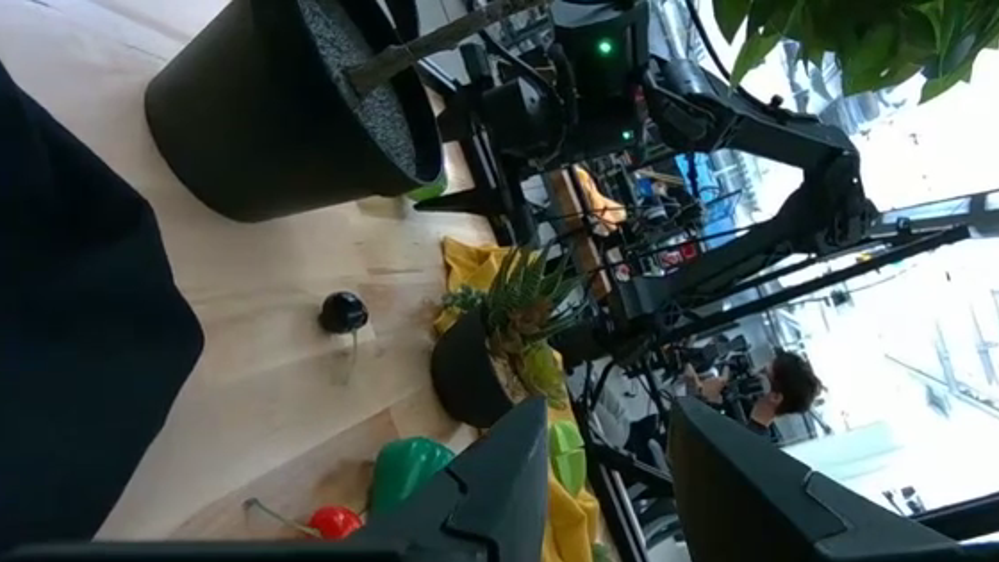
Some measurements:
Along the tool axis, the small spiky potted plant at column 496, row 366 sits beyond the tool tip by 29cm.
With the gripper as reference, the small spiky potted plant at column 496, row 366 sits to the left.
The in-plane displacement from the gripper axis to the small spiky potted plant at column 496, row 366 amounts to 6cm left and 11cm down.
